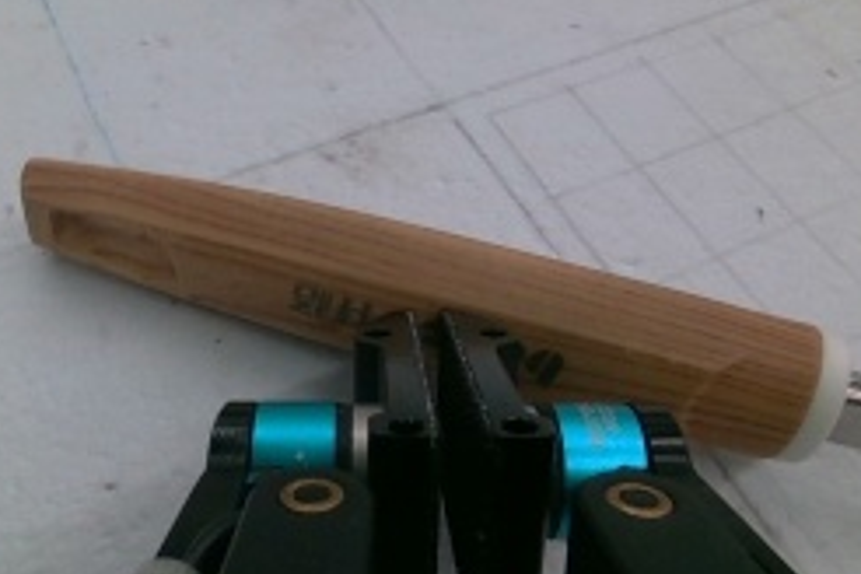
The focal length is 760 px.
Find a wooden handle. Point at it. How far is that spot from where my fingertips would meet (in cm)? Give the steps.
Where the fingertips would meet: pixel (418, 388), depth ≈ 11.4 cm
Wooden handle: pixel (309, 267), depth ≈ 10.3 cm
Ahead = object depth − fingertip depth = 10.3 − 11.4 = -1.1 cm
Right of the fingertips ≈ -1.6 cm
Down from the fingertips ≈ -1.7 cm
Straight-line distance = √(ahead² + right² + down²) = √((-1.1)² + (-1.6)² + (-1.7)²) = 2.6 cm
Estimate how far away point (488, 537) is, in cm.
7.5
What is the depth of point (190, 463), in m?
0.11
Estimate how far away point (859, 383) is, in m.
0.10
